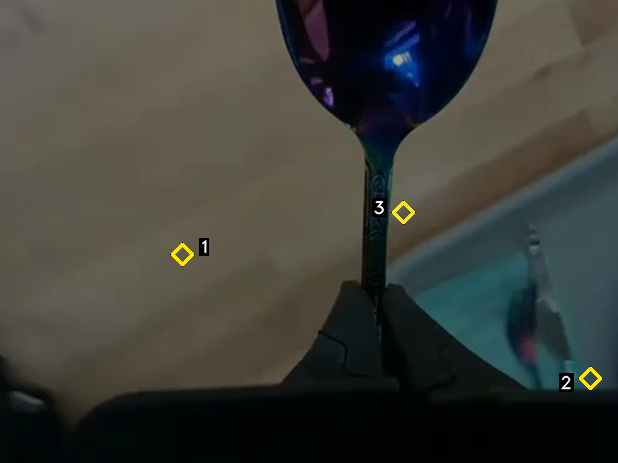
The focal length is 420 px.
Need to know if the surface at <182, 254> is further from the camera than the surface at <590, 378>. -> Nope
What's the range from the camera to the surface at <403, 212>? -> 0.300 m
